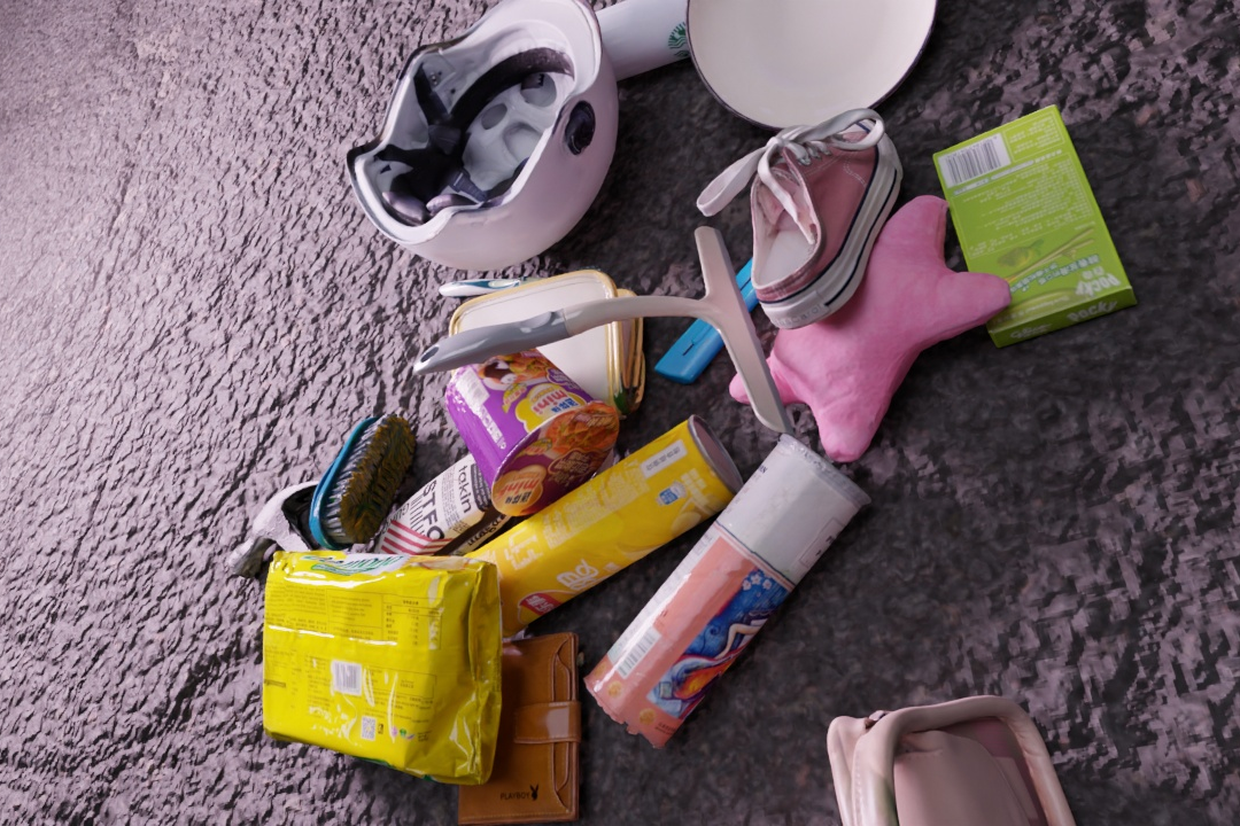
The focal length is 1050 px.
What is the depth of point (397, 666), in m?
0.755
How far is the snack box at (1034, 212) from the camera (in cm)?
70.2
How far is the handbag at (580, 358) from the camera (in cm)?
86.7
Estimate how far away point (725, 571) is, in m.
0.662
